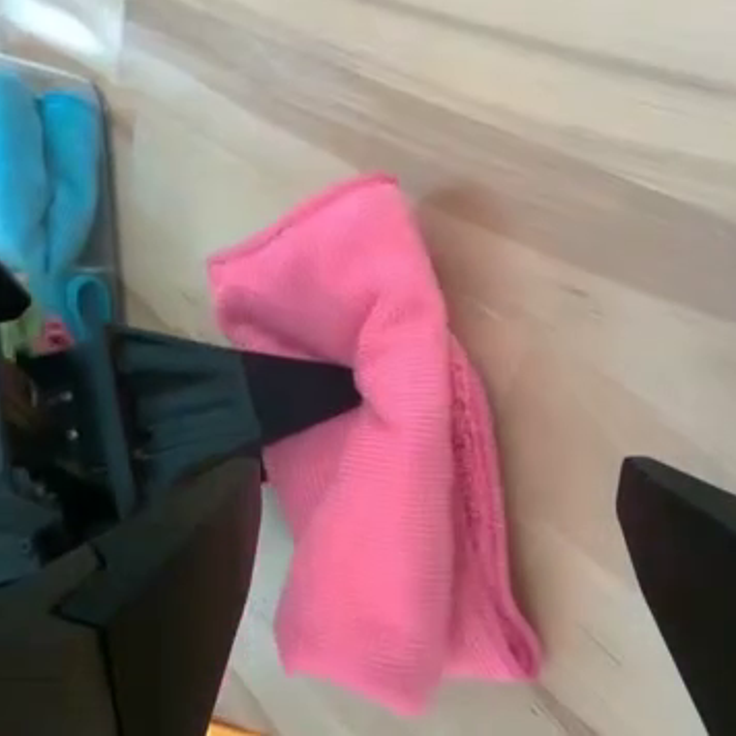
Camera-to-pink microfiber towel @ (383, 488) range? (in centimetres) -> 19.3
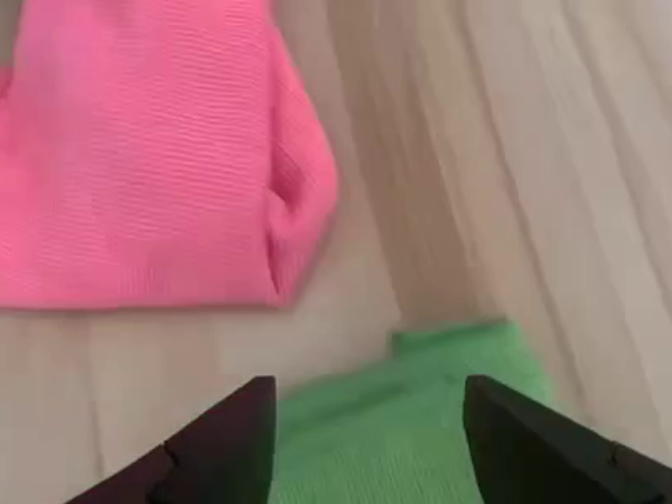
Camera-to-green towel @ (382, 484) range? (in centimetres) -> 17.4
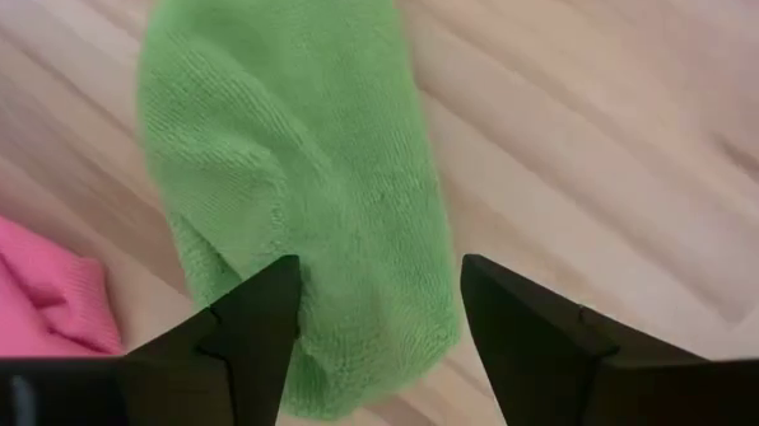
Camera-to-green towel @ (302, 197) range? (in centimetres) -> 14.0
